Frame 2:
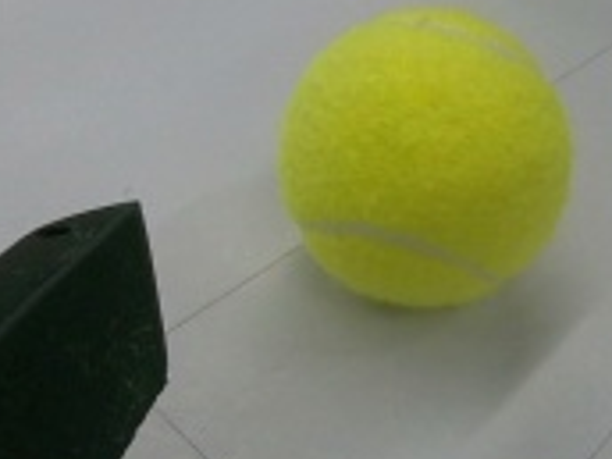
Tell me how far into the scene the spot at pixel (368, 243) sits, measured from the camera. Roughly 15.8 cm.
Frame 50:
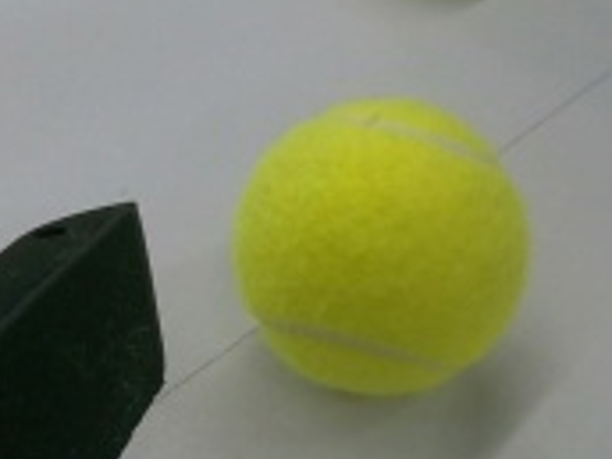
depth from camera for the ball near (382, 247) That's 14.7 cm.
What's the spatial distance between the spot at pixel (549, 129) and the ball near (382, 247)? I'd say 13.9 cm.
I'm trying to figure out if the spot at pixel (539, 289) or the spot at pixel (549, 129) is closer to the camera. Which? The spot at pixel (539, 289), I think.
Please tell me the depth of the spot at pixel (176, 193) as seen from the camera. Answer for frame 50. Roughly 24.2 cm from the viewpoint.
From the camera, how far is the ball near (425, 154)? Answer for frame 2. That's 14.7 cm.
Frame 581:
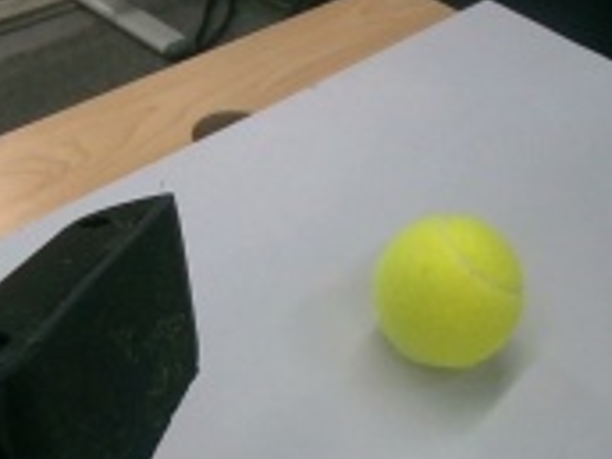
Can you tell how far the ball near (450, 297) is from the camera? It's about 30.6 cm away.
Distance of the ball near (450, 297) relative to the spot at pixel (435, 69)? Close to 27.9 cm.
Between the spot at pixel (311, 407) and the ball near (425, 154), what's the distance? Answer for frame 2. They're about 6.0 cm apart.
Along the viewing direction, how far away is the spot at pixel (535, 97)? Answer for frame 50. Roughly 27.4 cm.
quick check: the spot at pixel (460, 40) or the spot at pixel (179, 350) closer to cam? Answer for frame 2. It looks like the spot at pixel (460, 40) is nearer.
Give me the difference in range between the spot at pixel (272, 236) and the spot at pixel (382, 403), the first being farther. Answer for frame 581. That's about 8.0 cm.
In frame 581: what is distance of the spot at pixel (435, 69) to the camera 54.5 cm from the camera.
